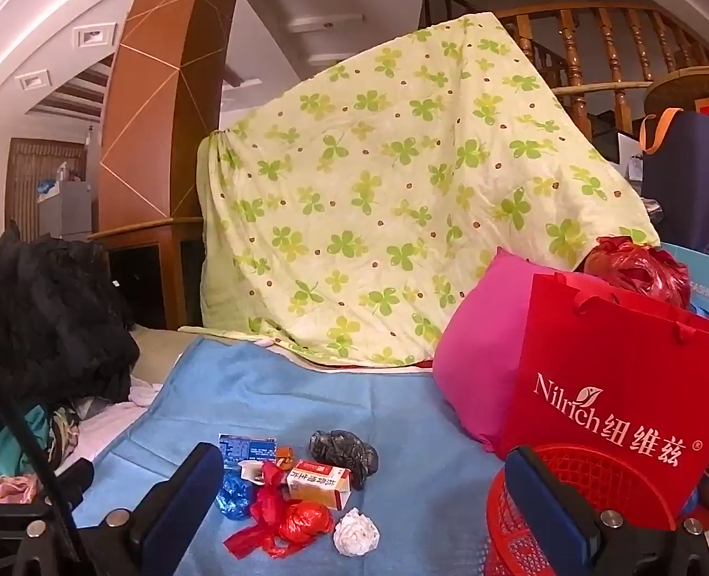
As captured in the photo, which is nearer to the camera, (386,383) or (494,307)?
(494,307)

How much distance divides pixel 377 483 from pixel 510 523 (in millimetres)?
226

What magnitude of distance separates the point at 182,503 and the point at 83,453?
68.8cm

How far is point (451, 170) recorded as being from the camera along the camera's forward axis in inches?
40.06

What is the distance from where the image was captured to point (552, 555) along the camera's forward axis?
0.06 meters

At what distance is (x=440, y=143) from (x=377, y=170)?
24.2 centimetres

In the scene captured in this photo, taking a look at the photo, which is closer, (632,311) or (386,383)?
(632,311)

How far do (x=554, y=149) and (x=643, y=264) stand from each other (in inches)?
17.93

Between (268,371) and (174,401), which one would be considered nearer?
(174,401)

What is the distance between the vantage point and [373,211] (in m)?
1.15

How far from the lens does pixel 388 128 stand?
1.11m

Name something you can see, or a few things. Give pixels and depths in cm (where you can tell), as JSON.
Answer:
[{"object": "white wad", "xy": [356, 531], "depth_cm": 32.1}, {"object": "pink pillow", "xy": [478, 360], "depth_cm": 60.0}, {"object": "red paper bag", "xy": [627, 393], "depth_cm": 29.0}, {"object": "basket", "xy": [522, 565]}]

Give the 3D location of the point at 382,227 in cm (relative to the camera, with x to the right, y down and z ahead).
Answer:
(9.3, -20.8, 114.7)

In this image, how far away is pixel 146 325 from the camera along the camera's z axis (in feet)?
3.61

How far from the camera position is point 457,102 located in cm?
99.3

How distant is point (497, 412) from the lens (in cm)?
53.2

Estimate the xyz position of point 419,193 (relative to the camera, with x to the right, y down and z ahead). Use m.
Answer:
(0.218, -0.328, 1.119)

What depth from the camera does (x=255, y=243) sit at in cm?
112.6
